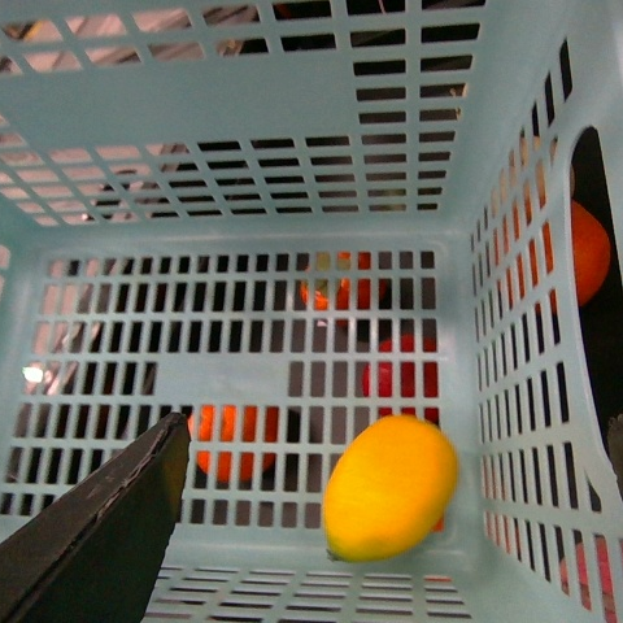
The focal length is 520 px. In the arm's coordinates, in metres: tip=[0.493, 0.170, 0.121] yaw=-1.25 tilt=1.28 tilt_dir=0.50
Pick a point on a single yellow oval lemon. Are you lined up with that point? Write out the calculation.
Single yellow oval lemon: at (390, 484)
Going straight down, the gripper lands at: (562, 589)
Offset right in the image ≈ -0.074 m
Offset up in the image ≈ 0.058 m
Image right, in the arm's axes = (cos(yaw), sin(yaw)) = (cos(-1.25), sin(-1.25)) = (0.315, -0.949)
Image up, in the arm's axes = (-sin(yaw), cos(yaw)) = (0.949, 0.315)
Move = offset right × image right + offset up × image up = -0.074 × (0.315, -0.949) + 0.058 × (0.949, 0.315) = (0.032, 0.088) m
New position = tip + move = (0.493, 0.170) + (0.032, 0.088) = (0.525, 0.258) m
Length of the move = √(0.032² + 0.088²) = 0.094 m
Lined up (within 0.02 m)? 0.094 ≥ 0.02, so no
